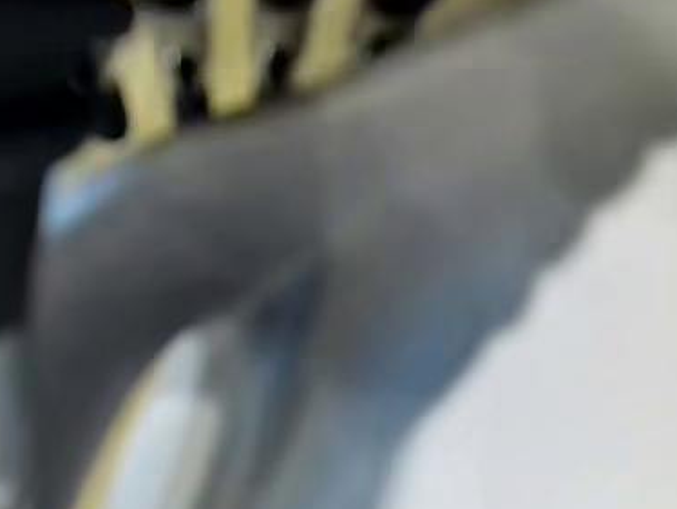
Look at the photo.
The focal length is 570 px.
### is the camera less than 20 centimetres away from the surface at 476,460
Yes.

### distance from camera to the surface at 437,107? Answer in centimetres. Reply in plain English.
About 11.4 centimetres from the camera.

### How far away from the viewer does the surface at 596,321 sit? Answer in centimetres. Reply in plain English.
The camera is 11.3 centimetres from the surface at 596,321.

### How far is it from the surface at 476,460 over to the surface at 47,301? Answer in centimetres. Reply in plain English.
Best guess: 8.0 centimetres.

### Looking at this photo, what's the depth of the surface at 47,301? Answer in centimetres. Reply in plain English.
Depth: 9.3 centimetres.

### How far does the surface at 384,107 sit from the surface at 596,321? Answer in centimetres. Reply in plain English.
They're about 5.4 centimetres apart.

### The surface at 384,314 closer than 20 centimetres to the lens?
Yes.

